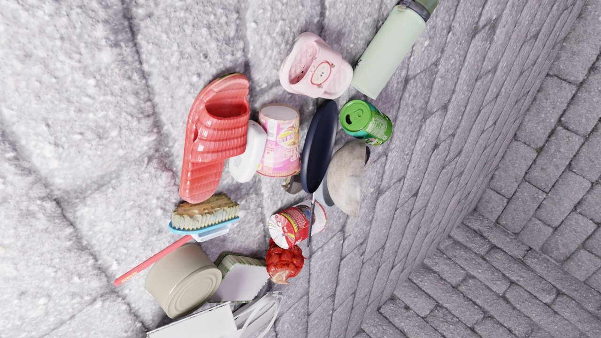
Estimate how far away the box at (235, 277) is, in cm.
102.8
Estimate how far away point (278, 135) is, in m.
0.724
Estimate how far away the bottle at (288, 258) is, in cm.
105.7
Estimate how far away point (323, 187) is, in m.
1.035
